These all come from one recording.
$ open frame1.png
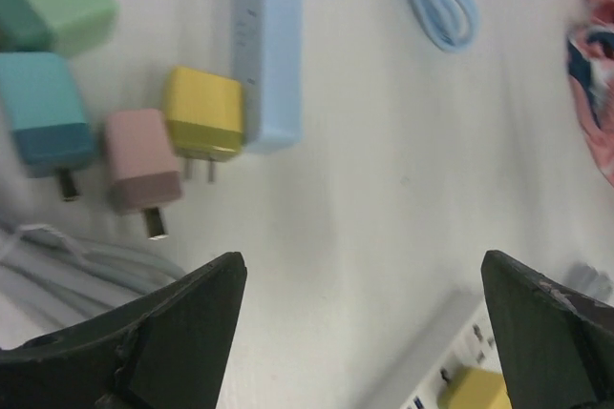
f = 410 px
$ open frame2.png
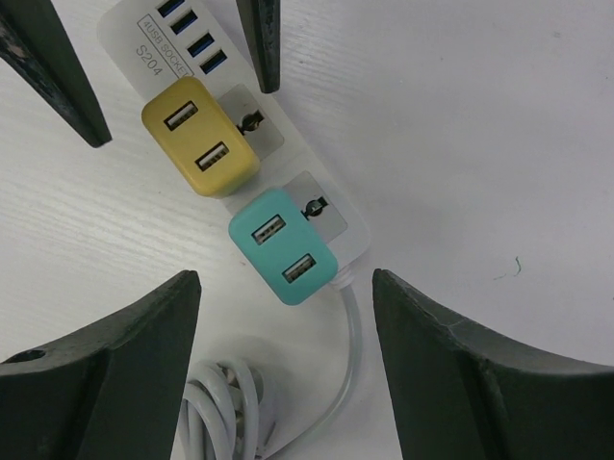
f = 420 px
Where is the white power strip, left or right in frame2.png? Left.
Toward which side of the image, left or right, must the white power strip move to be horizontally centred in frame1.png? Left.
